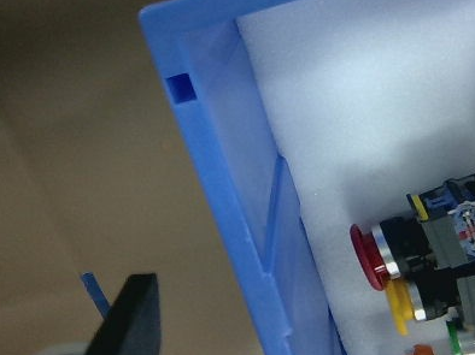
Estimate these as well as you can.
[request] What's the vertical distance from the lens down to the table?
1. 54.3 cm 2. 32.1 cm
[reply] 2
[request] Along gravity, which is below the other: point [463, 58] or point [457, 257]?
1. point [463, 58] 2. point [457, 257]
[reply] 1
